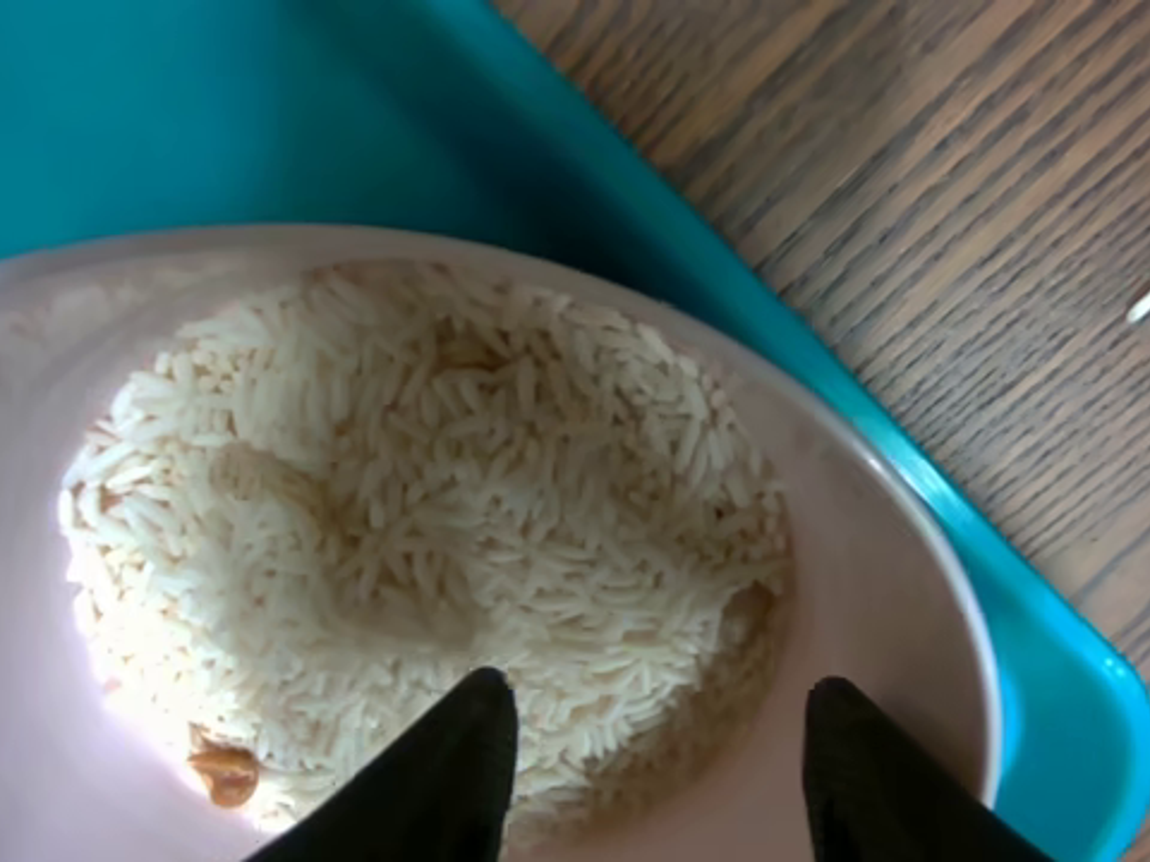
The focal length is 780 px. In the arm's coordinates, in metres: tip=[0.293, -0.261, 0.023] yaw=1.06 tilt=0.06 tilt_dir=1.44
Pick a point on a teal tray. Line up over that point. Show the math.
Teal tray: pixel (111, 99)
Spot straight below the gripper: (651, 612)
Gap right in the picture ≈ -0.060 m
Gap up in the picture ≈ 0.067 m
Picture right, in the arm's axes = (cos(yaw), sin(yaw)) = (cos(1.06), sin(1.06)) = (0.489, 0.872)
Picture up, in the arm's axes = (-sin(yaw), cos(yaw)) = (-0.872, 0.489)
Move = gap right × picture right + gap up × picture up = -0.060 × (0.489, 0.872) + 0.067 × (-0.872, 0.489) = (-0.088, -0.020) m
Goal = tip + move = (0.293, -0.261) + (-0.088, -0.020) = (0.205, -0.281) m
Distance to move = √((-0.088)² + (-0.020)²) = 0.090 m
Lined up before moving (within 0.02 m)? 0.090 ≥ 0.02, so no
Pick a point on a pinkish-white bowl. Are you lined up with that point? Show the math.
Pinkish-white bowl: pixel (911, 575)
Spot straight below the gripper: (651, 612)
Gap right in the picture ≈ 0.031 m
Gap up in the picture ≈ 0.016 m
Picture right, in the arm's axes = (cos(yaw), sin(yaw)) = (cos(1.06), sin(1.06)) = (0.489, 0.872)
Picture up, in the arm's axes = (-sin(yaw), cos(yaw)) = (-0.872, 0.489)
Move = gap right × picture right + gap up × picture up = 0.031 × (0.489, 0.872) + 0.016 × (-0.872, 0.489) = (0.001, 0.035) m
Goal = tip + move = (0.293, -0.261) + (0.001, 0.035) = (0.294, -0.226) m
Distance to move = √(0.001² + 0.035²) = 0.035 m
Lined up (within 0.02 m)? 0.035 ≥ 0.02, so no
